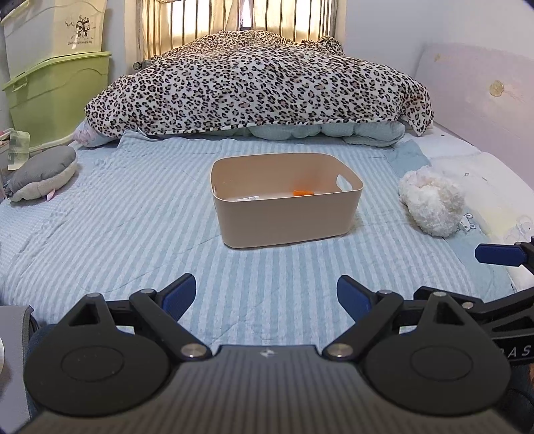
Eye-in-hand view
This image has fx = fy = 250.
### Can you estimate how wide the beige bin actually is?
10.7 inches

